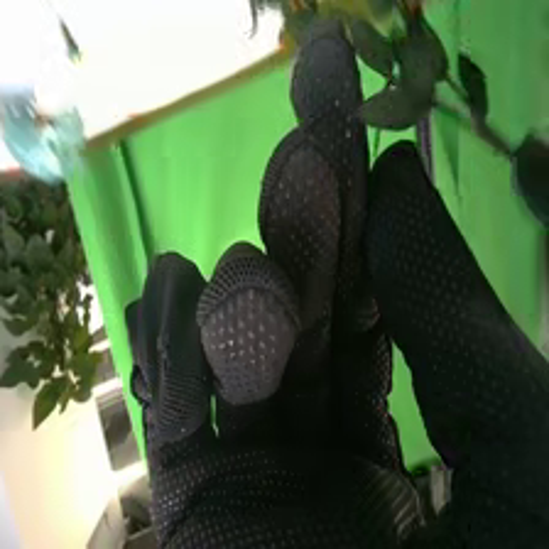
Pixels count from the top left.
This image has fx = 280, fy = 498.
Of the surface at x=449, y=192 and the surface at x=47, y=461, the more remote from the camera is the surface at x=47, y=461.
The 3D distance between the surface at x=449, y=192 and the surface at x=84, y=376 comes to two hundred eighty-seven centimetres.
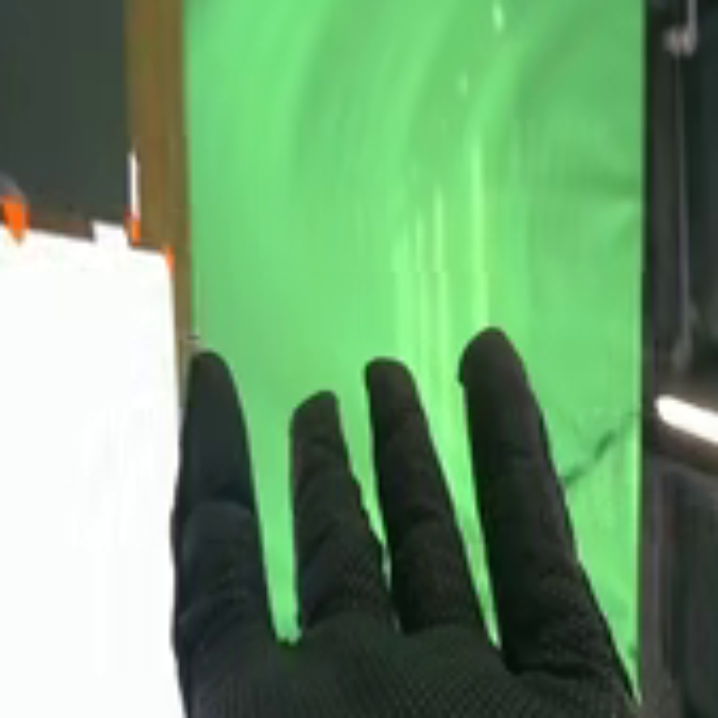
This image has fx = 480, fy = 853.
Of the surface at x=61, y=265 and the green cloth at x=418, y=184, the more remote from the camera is the green cloth at x=418, y=184.
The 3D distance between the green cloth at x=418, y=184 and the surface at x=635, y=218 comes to sixty-four centimetres.
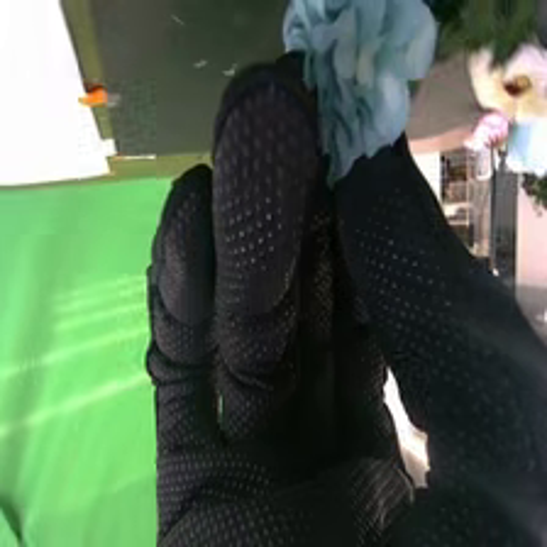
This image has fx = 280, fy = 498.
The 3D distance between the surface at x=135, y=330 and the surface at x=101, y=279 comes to seventeen centimetres.
